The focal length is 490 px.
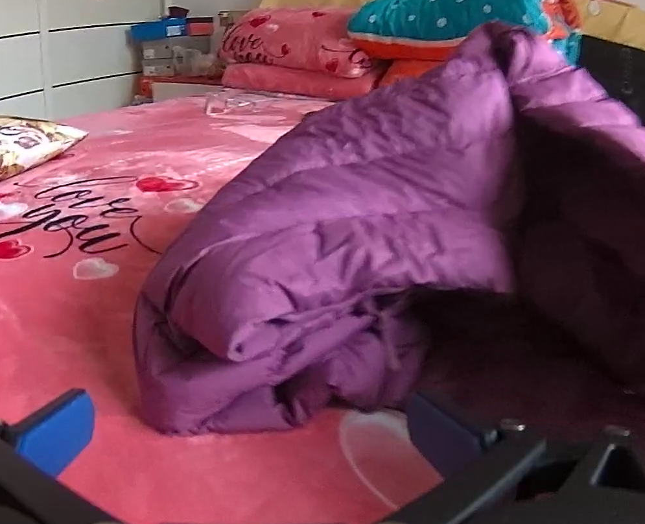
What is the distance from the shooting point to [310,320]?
0.25 meters

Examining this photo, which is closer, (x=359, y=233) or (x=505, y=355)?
(x=359, y=233)

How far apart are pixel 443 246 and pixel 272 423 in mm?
138

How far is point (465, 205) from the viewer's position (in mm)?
295

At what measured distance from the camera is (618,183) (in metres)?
0.26

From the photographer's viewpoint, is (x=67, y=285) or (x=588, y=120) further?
(x=67, y=285)

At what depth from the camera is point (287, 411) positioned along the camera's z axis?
0.896 feet

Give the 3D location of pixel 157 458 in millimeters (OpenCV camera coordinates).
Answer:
(-87, 107, 237)

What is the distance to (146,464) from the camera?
0.23m

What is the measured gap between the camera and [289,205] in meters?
0.26

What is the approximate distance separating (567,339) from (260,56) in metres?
1.55

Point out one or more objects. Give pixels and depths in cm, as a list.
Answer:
- purple padded coat [360,216]: 26.7 cm

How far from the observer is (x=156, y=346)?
0.25m

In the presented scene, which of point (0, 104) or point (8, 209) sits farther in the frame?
point (0, 104)

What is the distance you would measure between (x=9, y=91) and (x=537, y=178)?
2199mm

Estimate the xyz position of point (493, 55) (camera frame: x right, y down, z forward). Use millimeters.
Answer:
(132, -153, 327)

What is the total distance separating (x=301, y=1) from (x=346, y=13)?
541 mm

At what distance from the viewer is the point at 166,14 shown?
228.5cm
